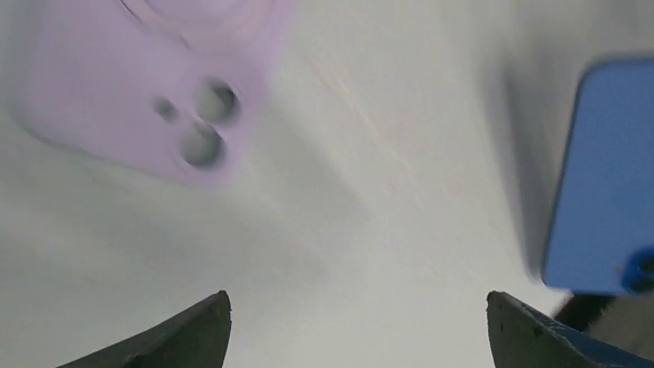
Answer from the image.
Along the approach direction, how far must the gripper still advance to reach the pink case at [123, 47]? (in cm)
7.2
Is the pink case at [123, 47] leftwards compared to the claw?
yep
